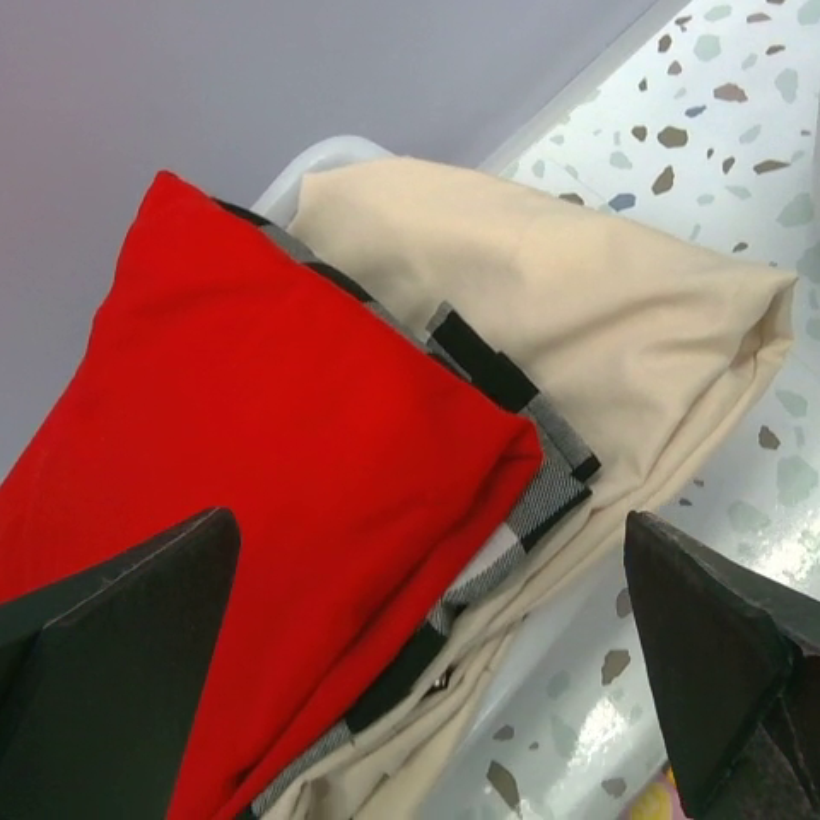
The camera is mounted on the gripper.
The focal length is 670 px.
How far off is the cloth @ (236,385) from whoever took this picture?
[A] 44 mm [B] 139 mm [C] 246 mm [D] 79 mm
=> C
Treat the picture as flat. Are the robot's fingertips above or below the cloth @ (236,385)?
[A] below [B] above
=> A
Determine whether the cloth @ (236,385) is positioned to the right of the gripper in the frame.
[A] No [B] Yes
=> A
